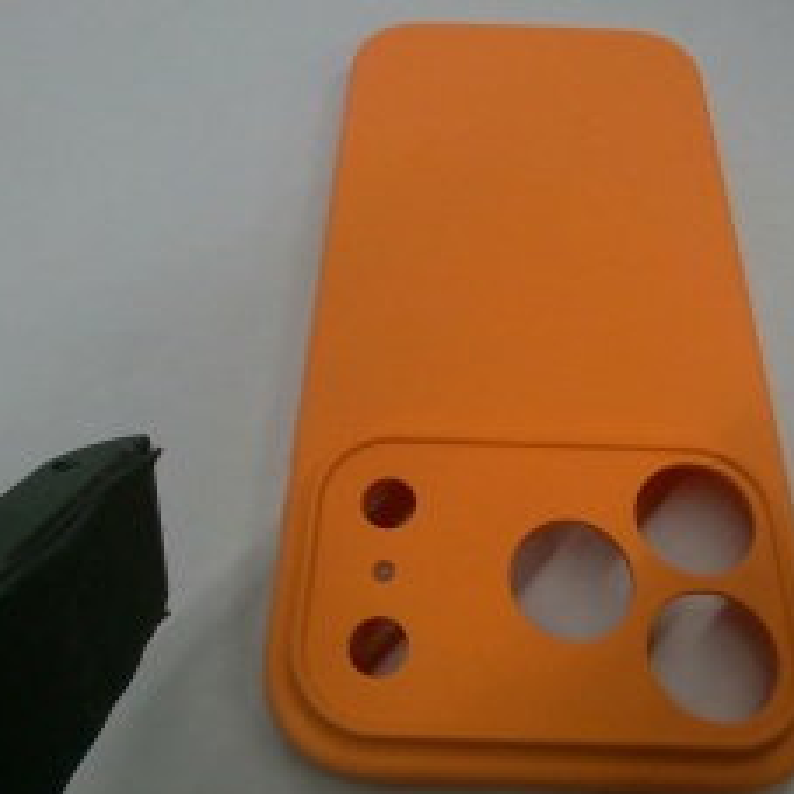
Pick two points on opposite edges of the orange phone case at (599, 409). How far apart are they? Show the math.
True size ≈ 7.5 cm
Edges: (304, 396), (772, 418)
Size in pixels = √((772 - 304)² + (418 - 396)²) = 469 px
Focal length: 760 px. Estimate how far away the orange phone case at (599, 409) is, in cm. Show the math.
Depth = focal length × true size / size in pixels = 760 × 7.5 / 469 = 12.2 cm
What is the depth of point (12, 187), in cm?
16.0
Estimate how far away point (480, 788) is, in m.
0.105
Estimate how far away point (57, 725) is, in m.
0.067
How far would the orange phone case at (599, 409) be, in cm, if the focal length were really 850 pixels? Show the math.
Depth = focal length × true size / size in pixels = 850 × 7.5 / 469 = 13.6 cm
